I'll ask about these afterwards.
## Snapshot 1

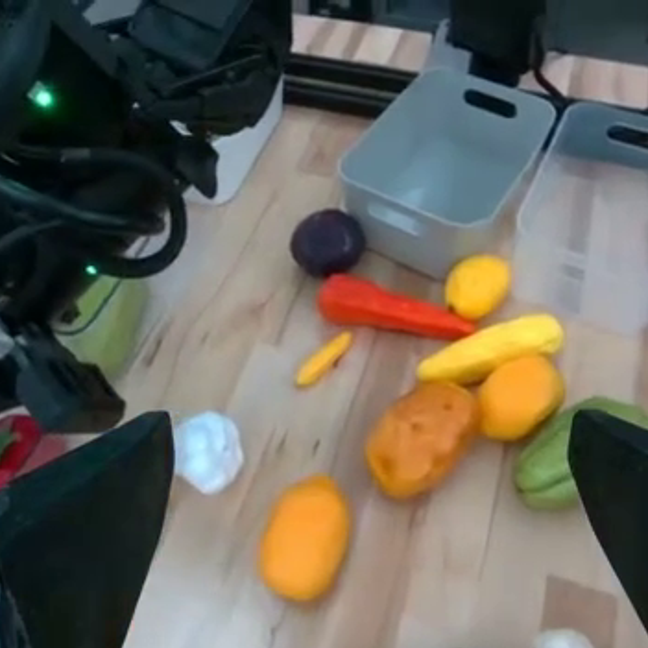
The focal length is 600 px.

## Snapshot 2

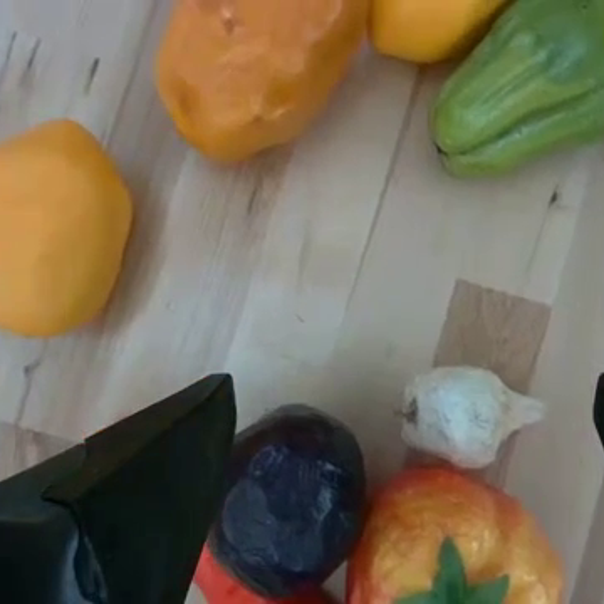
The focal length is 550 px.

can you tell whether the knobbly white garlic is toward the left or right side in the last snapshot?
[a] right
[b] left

a

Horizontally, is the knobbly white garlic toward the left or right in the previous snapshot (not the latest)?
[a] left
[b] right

a

